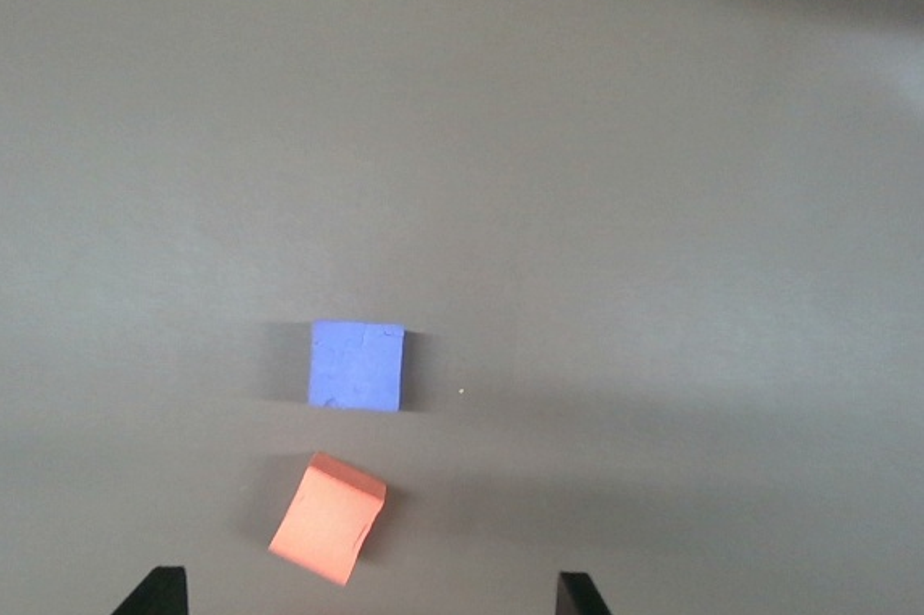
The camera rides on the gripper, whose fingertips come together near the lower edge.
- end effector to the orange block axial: 264 millimeters
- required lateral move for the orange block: left
